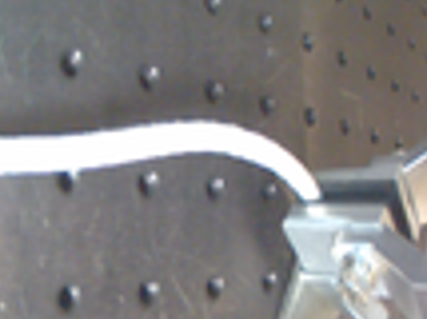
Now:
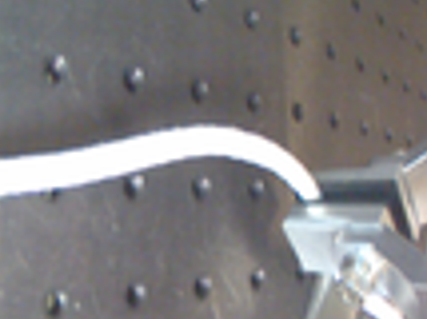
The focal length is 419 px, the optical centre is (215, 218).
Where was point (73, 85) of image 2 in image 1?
[5, 67]
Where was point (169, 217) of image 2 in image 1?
[110, 214]
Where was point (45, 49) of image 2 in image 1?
out of view
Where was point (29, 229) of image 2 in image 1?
out of view
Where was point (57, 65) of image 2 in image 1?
out of view
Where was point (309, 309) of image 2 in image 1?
out of view
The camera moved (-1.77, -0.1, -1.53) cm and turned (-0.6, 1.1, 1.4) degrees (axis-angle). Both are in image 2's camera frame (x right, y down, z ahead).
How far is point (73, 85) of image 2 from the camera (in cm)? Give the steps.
Same point in image 1: (5, 67)
Lens distortion: too large to triangulate
Depth by eye ≈ 11.3 cm
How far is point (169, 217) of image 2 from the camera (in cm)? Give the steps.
Same point in image 1: (110, 214)
Lens distortion: small
With the camera's turn undone = (110, 214) rotated by (0.6, -1.1, -1.4) degrees = (101, 212)
Disparity in x = 101 - 169 = -68 px
Pixels from centre = 101 - 215 = -114 px
Depth = (focal length · move right - pixels from centre · move ahead) / disparity = (419 · (-1.77) - (-114) · (-1.53)) / (-68) = (-741.63 - 174.42) / (-68) = -916.05 / (-68) = 13.5 cm
